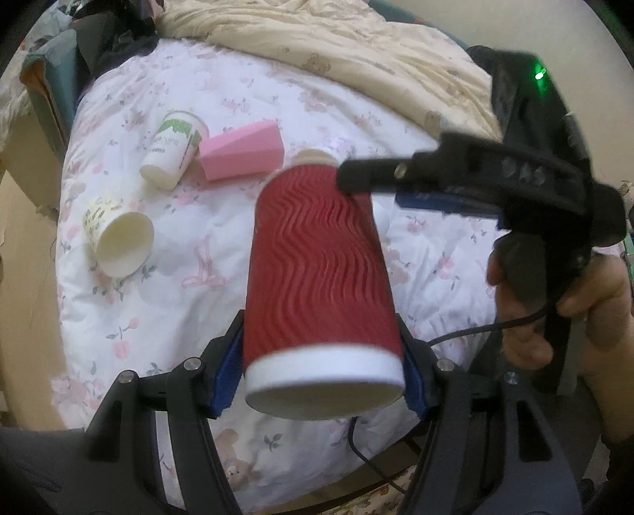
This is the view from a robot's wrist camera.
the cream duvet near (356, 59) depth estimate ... 413 mm
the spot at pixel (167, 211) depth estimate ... 239 mm
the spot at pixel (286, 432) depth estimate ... 169 mm
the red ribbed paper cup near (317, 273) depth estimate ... 90 mm
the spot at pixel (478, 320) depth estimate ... 261 mm
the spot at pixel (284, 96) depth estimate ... 398 mm
